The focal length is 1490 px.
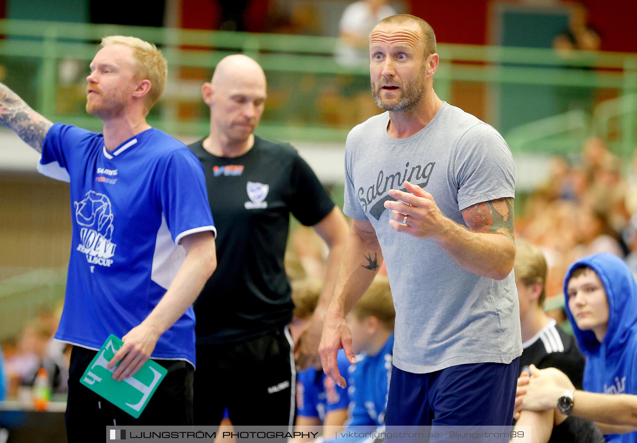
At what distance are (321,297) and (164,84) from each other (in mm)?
2158

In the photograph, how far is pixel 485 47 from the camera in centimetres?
3073

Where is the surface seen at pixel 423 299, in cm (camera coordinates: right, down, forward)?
(38, 29, 547)

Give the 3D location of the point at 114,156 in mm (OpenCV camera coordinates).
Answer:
(-846, -268, 6152)

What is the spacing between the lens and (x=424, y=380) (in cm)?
549

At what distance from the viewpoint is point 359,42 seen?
67.2 feet

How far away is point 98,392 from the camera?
5609 millimetres

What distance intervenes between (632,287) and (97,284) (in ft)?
9.58

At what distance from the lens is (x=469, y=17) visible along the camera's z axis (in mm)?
31406

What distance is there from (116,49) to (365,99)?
46.4 feet

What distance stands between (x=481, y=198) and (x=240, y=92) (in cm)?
327

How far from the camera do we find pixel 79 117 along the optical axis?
20641mm

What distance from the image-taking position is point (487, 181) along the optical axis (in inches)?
199

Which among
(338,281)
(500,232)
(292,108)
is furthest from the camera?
(292,108)

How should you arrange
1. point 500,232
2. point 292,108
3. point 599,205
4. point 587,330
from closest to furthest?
1. point 500,232
2. point 587,330
3. point 599,205
4. point 292,108

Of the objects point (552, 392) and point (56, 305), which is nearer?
point (552, 392)

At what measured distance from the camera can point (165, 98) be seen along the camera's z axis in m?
21.4

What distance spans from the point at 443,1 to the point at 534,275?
24127mm

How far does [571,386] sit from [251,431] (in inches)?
70.9

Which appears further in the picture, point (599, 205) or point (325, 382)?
point (599, 205)

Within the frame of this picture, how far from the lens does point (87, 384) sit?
18.3 feet

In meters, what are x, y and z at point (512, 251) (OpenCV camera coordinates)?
(0.65, 0.10, 4.98)

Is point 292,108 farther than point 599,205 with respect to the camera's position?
Yes
